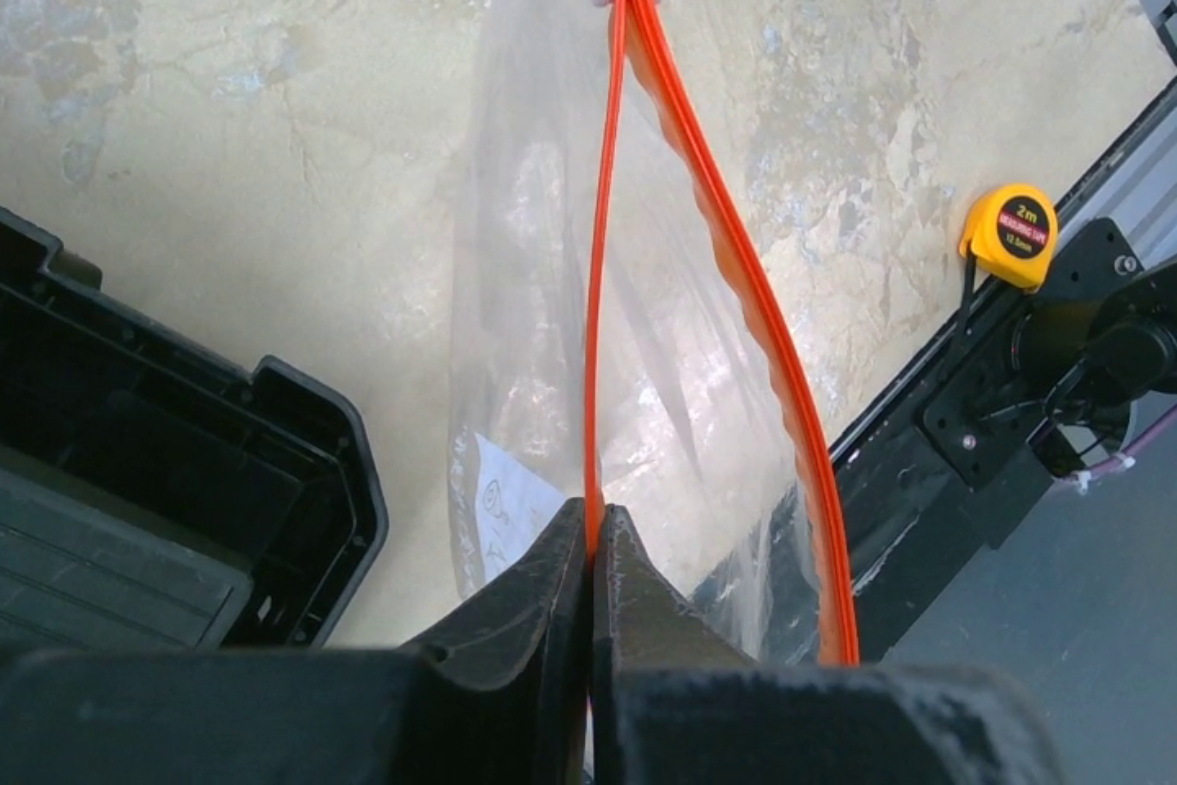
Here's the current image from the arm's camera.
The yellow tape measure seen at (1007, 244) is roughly 5.9 centimetres across.
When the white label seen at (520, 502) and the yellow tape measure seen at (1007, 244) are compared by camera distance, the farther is the yellow tape measure.
